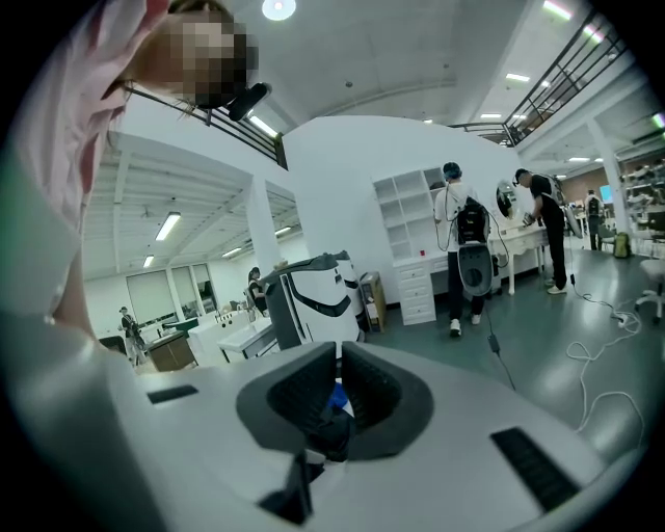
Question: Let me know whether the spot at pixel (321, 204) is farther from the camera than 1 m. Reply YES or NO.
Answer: YES.

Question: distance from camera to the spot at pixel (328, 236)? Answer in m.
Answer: Close to 2.53 m.

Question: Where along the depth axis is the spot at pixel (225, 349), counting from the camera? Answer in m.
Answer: It's roughly 1.30 m from the lens.

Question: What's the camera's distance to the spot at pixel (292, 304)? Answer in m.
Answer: Roughly 1.23 m from the viewpoint.

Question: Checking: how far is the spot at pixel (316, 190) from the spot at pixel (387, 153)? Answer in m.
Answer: About 1.29 m apart.

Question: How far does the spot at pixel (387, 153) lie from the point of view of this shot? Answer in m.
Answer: I'd say 2.07 m.

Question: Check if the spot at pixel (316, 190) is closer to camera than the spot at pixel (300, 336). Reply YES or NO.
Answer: NO.

